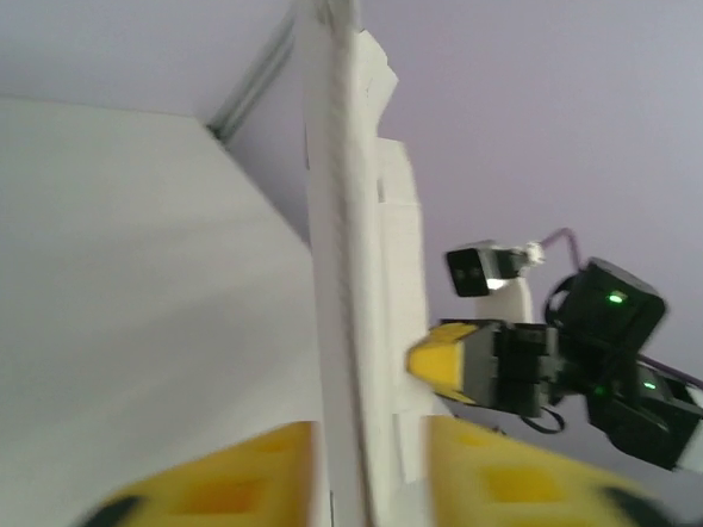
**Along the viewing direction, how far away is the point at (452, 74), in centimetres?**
Depth: 69.2 cm.

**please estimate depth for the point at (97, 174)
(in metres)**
About 0.533 m from the camera.

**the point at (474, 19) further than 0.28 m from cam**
yes

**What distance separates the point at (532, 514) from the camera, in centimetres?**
Around 5.8 cm.

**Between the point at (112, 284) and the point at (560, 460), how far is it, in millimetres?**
About 463 mm.

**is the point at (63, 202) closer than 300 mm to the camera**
no

